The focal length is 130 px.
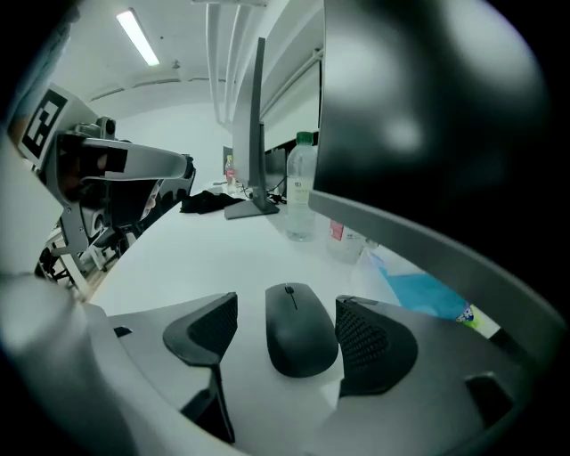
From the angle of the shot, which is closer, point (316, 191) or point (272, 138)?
point (316, 191)

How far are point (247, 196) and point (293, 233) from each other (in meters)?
0.504

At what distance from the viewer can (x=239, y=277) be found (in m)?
0.188

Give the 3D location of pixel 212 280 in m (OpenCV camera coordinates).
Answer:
(-0.108, 0.076, 0.176)

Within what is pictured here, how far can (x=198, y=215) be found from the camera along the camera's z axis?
44.6 centimetres

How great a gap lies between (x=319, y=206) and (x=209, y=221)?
0.392 metres

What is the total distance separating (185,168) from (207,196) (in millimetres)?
502

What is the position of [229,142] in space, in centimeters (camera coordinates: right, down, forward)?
(-119.1, -182.0, 243.5)

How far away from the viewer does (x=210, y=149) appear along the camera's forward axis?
7.586 feet

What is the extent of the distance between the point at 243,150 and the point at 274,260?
0.237 meters

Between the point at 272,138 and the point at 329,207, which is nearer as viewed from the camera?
the point at 329,207

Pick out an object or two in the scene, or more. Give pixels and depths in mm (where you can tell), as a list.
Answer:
- blue packet (422, 293)
- black mouse (298, 329)
- white desk (177, 259): 213 mm

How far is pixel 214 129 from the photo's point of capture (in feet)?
7.269

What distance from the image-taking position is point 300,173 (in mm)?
226

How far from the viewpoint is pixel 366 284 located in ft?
0.423

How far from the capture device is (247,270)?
7.96 inches

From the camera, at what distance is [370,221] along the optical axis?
62 millimetres
